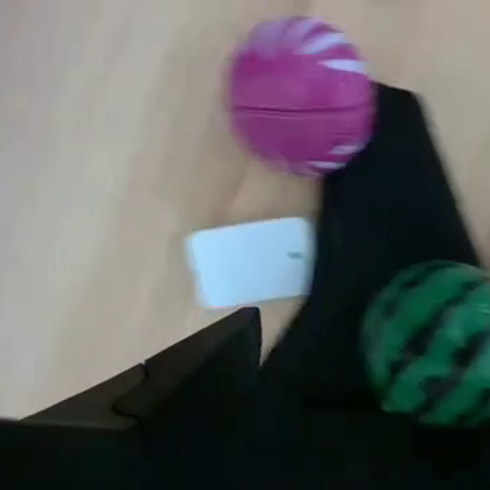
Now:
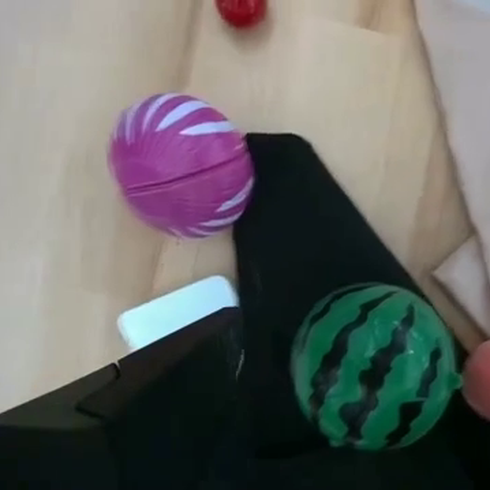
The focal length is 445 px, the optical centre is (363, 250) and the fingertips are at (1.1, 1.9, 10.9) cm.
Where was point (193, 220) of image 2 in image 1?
[299, 156]
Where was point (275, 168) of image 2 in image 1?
[395, 123]
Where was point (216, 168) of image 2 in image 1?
[344, 110]
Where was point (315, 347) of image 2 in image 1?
[407, 315]
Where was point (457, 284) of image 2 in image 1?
out of view
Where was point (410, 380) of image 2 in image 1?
[489, 366]
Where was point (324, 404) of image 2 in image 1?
[404, 372]
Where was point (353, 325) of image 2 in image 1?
[451, 302]
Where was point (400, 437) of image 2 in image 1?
[469, 418]
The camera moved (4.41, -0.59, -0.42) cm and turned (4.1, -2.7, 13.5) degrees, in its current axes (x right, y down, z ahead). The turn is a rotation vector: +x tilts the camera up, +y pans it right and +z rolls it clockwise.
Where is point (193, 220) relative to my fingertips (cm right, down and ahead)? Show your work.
Same point in image 1: (299, 156)
Lens distortion: small
Corrected for the turn = (299, 156) rotated by (-4.1, 2.7, -13.5) degrees = (305, 204)
Parallax in x = 305 - 193 = 112 px
Pixels from centre = 305 - 363 = -58 px
Depth = (focal length * move right - pixels from centre * move ahead) / parallax = (445 * 4.41 - (-58) * (-0.42)) / 112 = (1962.45 - 24.36) / 112 = 1938.09 / 112 = 17.3 cm
Right of the camera = (x - centre x) * depth / focal length = (193 - 363) * 17.3 / 445 = -6.6 cm
Down from the camera = (y - centre y) * depth / focal length = (220 - 250) * 17.3 / 445 = -1.2 cm
Offset = (right, down, depth) - fingertips = (-6.6, -1.2, 17.3) - (1.1, 1.9, 10.9) = (-7.7, -3.1, 6.4) cm
Between the fingers? no
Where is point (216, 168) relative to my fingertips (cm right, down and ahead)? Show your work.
Same point in image 1: (344, 110)
Lens distortion: small
Corrected for the turn = (344, 110) rotated by (-4.1, 2.7, -13.5) degrees = (337, 150)
Parallax in x = 337 - 216 = 121 px
Pixels from centre = 337 - 363 = -26 px
Depth = (focal length * move right - pixels from centre * move ahead) / parallax = (445 * 4.41 - (-26) * (-0.42)) / 121 = (1962.45 - 10.92) / 121 = 1951.53 / 121 = 16.1 cm
Right of the camera = (x - centre x) * depth / focal length = (216 - 363) * 16.1 / 445 = -5.3 cm
Down from the camera = (y - centre y) * depth / focal length = (168 - 250) * 16.1 / 445 = -3.0 cm
Offset = (right, down, depth) - fingertips = (-5.3, -3.0, 16.1) - (1.1, 1.9, 10.9) = (-6.4, -4.9, 5.2) cm
Between the fingers? no
